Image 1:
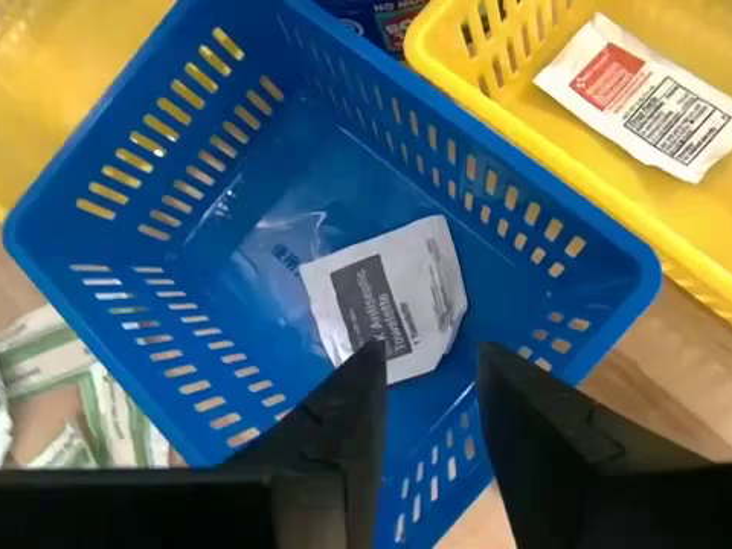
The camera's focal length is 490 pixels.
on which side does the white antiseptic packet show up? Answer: right
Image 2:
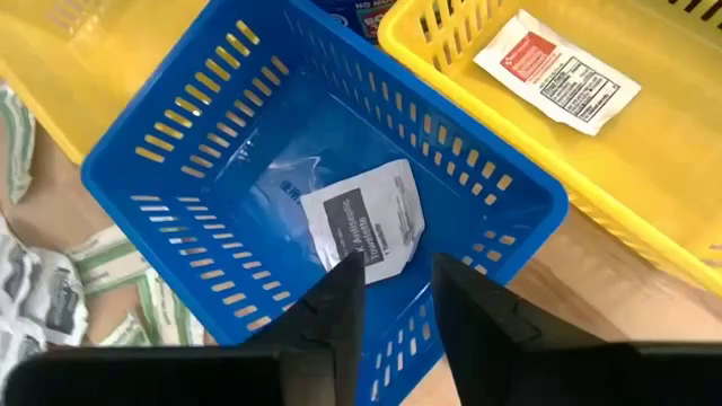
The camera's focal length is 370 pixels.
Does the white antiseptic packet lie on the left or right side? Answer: right
